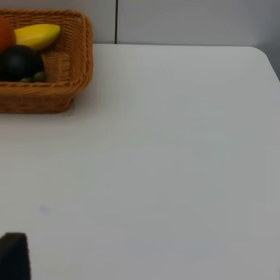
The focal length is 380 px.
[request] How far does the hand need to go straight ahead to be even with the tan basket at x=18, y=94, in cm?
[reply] About 35.5cm.
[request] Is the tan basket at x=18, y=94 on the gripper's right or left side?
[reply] left
